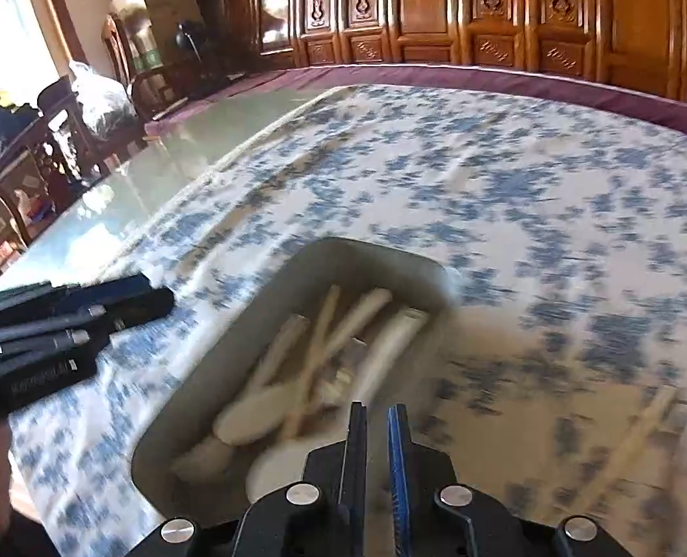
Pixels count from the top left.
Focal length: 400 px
pixel [596, 132] vs pixel [583, 443] farther: Pixel [596, 132]
sensor-to-pixel [143, 171] distance: 70 cm
pixel [424, 237] depth estimate: 35 cm
pixel [405, 518] z-depth: 7 cm
